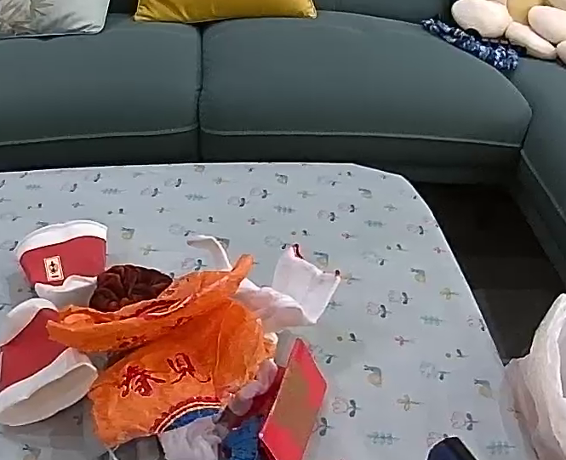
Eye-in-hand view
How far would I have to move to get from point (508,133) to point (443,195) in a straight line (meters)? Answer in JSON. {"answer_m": 0.382}
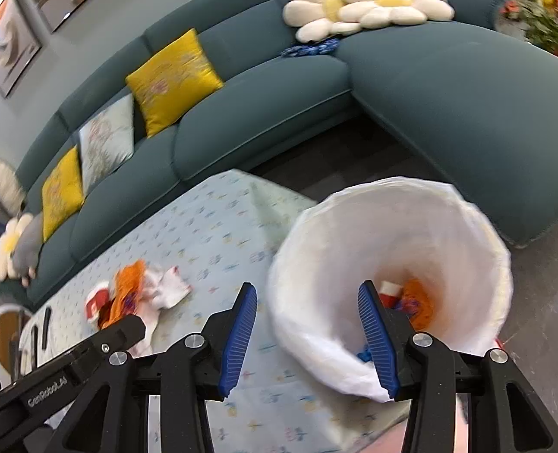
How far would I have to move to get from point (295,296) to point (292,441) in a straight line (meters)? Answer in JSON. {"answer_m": 0.164}
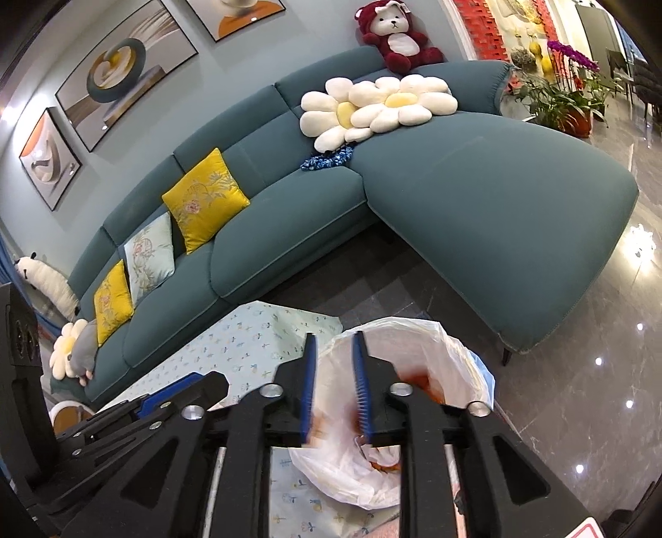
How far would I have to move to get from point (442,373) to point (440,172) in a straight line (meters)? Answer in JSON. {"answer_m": 0.534}
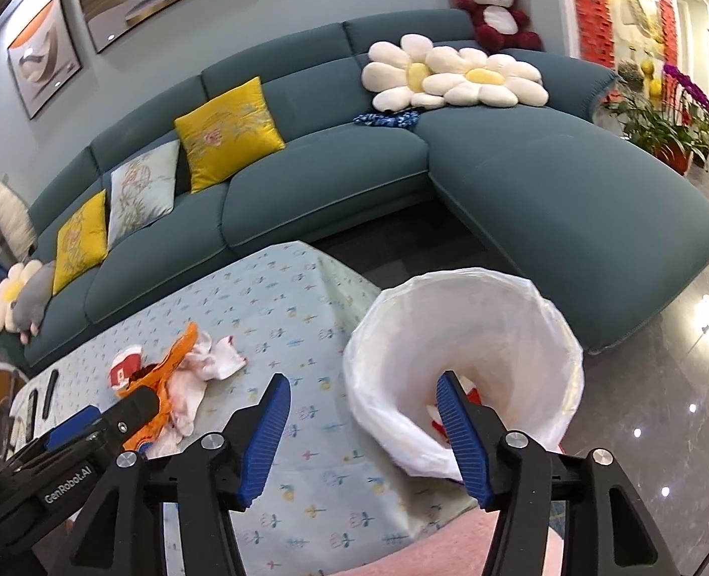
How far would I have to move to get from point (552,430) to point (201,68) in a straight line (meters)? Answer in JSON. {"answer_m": 1.780}
